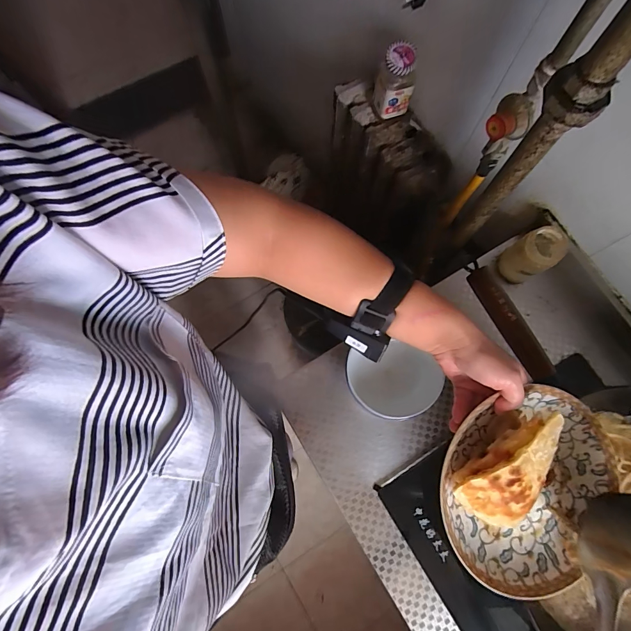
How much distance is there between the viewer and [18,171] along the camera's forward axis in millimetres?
172

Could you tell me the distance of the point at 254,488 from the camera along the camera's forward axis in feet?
1.268

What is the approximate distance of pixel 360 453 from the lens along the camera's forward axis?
0.543 m

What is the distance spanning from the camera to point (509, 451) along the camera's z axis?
31.6 cm

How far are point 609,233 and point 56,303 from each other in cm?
65.3

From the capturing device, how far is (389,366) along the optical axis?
530 millimetres

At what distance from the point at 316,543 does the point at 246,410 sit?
1048 millimetres

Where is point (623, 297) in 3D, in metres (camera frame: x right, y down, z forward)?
(0.478, -0.028, 0.532)

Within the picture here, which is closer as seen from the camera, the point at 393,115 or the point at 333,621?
the point at 393,115

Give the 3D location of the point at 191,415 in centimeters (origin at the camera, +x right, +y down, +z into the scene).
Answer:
(-8.4, 6.8, 24.7)

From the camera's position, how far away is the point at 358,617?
116.5 cm

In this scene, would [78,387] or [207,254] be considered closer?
[78,387]

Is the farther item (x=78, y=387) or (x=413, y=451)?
(x=413, y=451)

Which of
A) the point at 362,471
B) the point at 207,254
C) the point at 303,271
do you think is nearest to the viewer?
the point at 207,254

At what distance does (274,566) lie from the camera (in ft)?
3.948

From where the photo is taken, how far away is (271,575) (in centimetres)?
120.6

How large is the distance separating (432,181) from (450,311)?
491 millimetres

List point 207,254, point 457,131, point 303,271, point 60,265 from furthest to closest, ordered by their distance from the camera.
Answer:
point 457,131, point 303,271, point 207,254, point 60,265

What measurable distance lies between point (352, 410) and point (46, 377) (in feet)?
1.453

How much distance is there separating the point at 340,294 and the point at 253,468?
0.217m

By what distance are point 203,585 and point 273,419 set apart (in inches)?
8.64

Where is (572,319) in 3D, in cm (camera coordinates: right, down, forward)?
(43.0, 0.7, 57.6)

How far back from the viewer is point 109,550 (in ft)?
0.673
